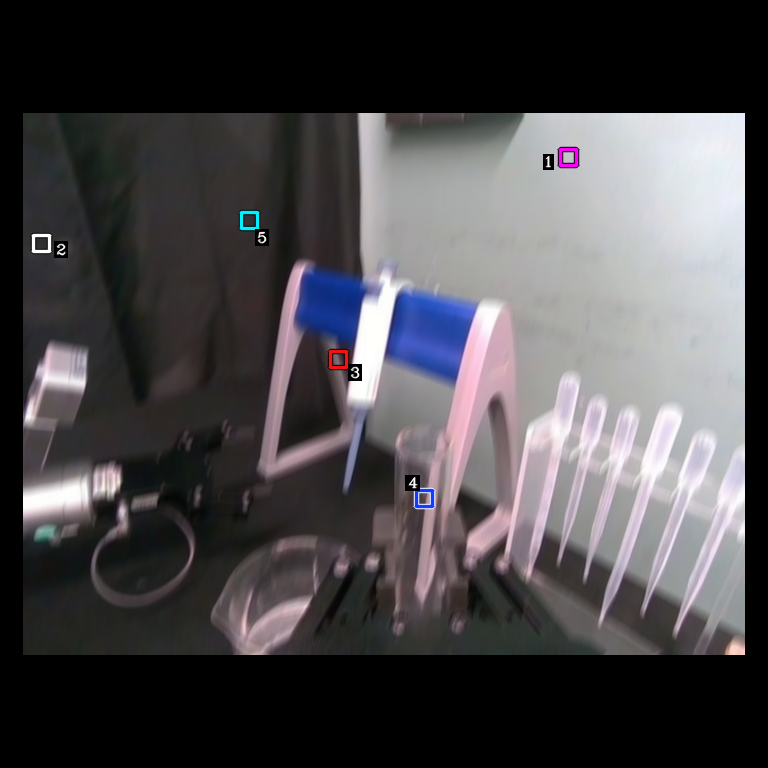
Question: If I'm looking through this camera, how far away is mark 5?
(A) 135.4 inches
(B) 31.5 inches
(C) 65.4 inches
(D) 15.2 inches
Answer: (B) 31.5 inches

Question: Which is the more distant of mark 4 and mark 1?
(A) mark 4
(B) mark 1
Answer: (B) mark 1

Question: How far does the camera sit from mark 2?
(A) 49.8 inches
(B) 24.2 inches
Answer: (B) 24.2 inches

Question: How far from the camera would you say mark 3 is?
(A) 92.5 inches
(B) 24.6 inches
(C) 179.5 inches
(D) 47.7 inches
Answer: (B) 24.6 inches

